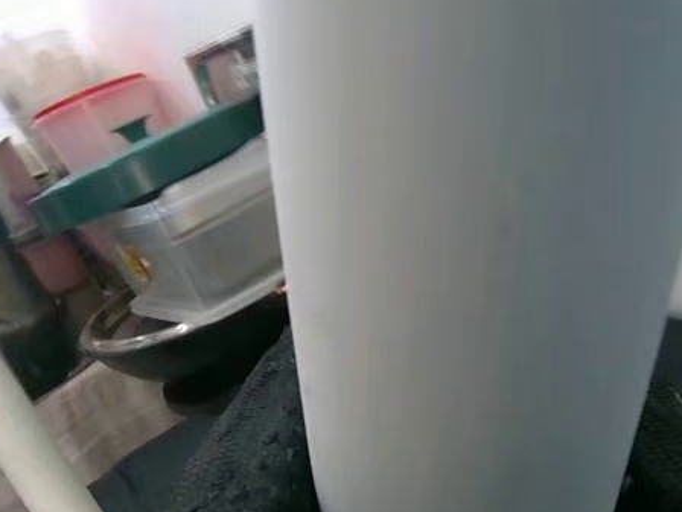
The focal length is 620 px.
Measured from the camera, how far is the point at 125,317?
813 mm

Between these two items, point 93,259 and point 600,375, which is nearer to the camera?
point 600,375

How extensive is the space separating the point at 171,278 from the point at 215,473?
678mm

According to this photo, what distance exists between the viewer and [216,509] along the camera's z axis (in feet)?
0.19

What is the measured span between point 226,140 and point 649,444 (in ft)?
2.29

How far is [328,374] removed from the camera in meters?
0.06

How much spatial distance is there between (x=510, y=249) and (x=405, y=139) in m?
0.01

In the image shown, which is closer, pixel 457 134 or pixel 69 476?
pixel 457 134

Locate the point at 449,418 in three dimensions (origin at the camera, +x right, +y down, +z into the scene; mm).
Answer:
(10, 16, 58)

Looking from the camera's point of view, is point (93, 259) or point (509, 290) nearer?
point (509, 290)

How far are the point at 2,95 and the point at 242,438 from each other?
3.823 ft

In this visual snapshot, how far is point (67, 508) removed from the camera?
0.44m

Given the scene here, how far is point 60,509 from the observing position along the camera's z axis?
435 millimetres

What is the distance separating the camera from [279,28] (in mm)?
54

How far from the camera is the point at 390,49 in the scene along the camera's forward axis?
1.91 inches

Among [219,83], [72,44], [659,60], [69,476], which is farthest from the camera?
[72,44]

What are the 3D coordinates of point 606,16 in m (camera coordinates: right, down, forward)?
(0.019, -0.018, 0.045)

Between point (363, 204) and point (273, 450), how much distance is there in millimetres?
27

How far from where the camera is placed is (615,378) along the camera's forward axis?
0.193 feet

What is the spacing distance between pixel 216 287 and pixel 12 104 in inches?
23.61

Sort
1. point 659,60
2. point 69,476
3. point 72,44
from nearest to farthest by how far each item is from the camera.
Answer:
point 659,60
point 69,476
point 72,44

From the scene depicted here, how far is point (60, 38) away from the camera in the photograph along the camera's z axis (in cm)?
108.5

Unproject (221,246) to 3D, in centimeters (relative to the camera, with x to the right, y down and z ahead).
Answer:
(-13.0, -1.0, 69.4)
